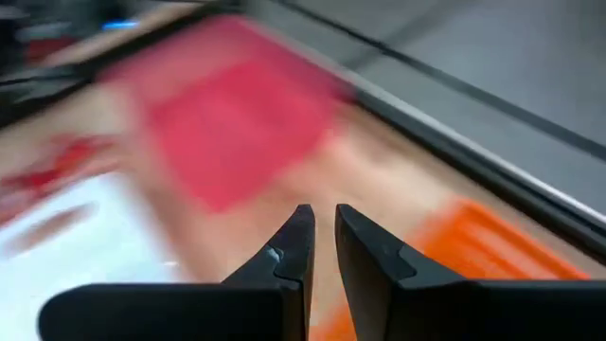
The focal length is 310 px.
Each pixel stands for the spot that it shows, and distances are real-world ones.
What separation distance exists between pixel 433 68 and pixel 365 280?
6.206ft

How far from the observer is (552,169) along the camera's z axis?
1.213 meters

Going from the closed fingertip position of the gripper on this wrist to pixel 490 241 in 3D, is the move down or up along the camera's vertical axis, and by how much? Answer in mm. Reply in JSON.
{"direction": "down", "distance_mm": 31}

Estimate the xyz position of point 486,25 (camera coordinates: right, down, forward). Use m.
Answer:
(1.148, -0.898, 1.893)

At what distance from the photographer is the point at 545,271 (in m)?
0.191

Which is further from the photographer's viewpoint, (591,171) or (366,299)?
(591,171)

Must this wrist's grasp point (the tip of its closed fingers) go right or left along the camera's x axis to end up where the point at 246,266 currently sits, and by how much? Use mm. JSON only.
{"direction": "left", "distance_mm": 22}

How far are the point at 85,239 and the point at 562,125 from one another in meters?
1.723

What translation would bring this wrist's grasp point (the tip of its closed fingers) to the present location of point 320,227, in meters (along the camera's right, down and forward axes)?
(0.007, 0.035, 0.174)

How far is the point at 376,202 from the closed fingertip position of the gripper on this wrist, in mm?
191

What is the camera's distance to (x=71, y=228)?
26.4 cm

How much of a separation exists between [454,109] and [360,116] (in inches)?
52.97

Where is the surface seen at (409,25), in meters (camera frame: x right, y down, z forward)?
(0.716, -0.959, 2.028)

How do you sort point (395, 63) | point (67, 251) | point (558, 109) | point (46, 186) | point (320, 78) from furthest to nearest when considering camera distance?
point (395, 63) > point (558, 109) > point (46, 186) > point (320, 78) > point (67, 251)

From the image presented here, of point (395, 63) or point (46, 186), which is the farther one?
point (395, 63)

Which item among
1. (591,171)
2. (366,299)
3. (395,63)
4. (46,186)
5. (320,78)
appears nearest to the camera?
(366,299)

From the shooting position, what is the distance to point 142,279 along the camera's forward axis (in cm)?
27.5

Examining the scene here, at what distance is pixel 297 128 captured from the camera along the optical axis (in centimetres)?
37.0

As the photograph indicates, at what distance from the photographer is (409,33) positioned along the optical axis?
1.965 metres

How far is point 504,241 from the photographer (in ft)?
0.673

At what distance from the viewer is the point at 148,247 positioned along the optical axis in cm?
29.6

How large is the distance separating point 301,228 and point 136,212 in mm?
256

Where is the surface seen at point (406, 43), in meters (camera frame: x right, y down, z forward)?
(0.656, -0.790, 1.912)

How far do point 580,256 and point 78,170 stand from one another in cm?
52.4

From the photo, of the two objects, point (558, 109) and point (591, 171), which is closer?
point (591, 171)

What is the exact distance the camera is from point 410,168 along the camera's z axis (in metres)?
0.308

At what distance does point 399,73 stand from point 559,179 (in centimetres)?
92.5
